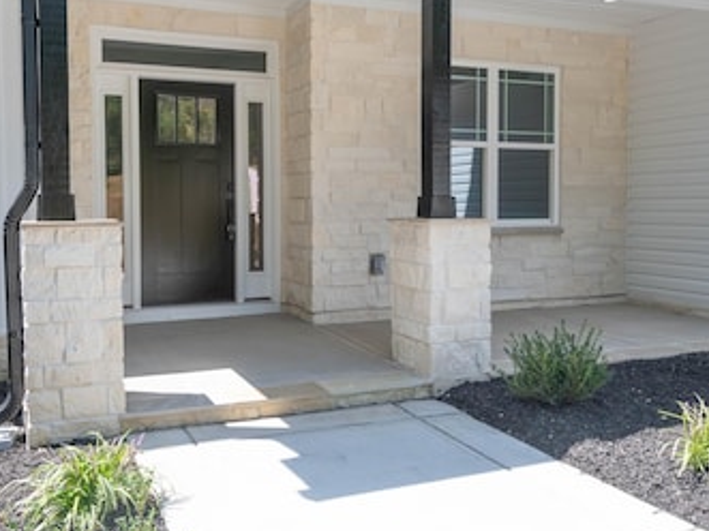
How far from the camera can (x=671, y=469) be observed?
3.51 m

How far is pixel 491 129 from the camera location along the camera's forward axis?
7.20m

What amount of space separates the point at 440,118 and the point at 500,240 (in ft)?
9.19

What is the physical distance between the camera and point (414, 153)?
263 inches

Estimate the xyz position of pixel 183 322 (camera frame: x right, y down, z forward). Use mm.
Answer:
(-1636, 533, 6393)

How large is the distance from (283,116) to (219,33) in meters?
1.01

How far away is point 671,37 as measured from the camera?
7301mm

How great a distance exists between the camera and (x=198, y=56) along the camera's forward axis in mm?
6290

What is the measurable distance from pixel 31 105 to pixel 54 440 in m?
1.80

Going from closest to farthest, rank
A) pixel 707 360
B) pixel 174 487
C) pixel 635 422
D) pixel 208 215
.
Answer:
pixel 174 487 < pixel 635 422 < pixel 707 360 < pixel 208 215

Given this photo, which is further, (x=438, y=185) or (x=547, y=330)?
(x=547, y=330)

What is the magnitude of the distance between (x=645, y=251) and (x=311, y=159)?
4027 millimetres

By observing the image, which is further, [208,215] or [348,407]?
[208,215]

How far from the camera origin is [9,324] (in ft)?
12.6

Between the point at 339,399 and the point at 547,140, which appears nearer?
the point at 339,399

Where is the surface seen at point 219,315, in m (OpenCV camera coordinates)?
(-1.34, 0.49, 6.65)

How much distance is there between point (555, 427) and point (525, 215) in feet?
12.4

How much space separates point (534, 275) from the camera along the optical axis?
7483 millimetres

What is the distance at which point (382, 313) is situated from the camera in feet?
21.9

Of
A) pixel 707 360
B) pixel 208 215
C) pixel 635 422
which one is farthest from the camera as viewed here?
pixel 208 215

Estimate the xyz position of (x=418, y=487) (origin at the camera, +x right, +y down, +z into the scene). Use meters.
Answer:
(0.29, 1.04, 3.32)

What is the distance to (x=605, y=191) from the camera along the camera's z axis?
25.6ft

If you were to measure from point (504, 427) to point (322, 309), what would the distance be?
100 inches
